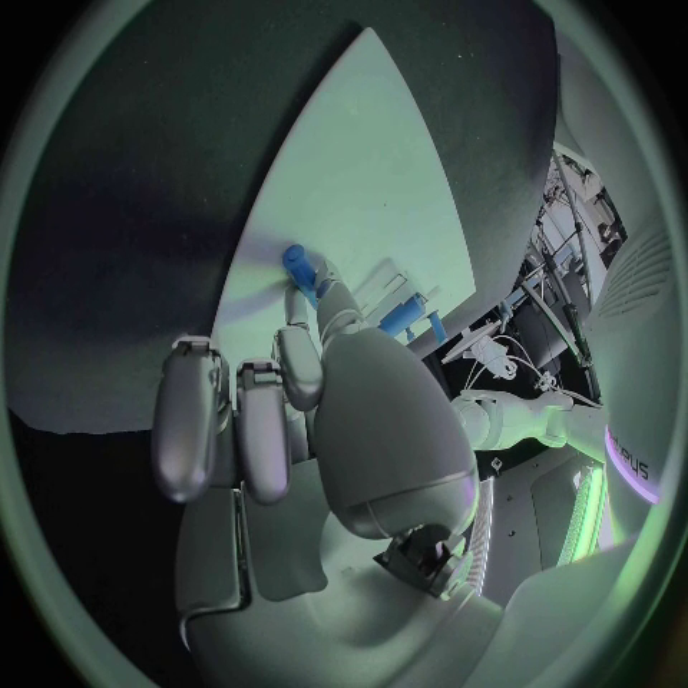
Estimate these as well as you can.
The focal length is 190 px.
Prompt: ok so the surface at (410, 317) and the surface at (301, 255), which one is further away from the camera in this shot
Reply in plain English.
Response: The surface at (410, 317) is deeper.

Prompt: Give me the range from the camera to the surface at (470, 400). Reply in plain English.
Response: Maybe 370 mm.

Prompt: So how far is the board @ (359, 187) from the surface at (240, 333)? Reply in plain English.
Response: Approximately 126 mm.

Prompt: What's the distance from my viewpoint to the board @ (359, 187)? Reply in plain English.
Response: 91 mm, roughly.

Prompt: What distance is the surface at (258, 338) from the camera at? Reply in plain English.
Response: Around 167 mm.

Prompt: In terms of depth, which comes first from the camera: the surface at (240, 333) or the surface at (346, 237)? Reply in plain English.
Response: It's the surface at (346, 237).

